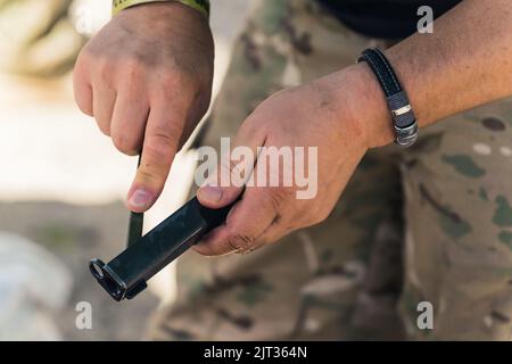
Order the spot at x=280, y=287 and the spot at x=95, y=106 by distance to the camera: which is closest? the spot at x=95, y=106
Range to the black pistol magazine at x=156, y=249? 97.1 cm
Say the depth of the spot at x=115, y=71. 106.0 cm
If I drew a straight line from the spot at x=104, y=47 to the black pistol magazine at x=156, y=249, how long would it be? 19.5 cm
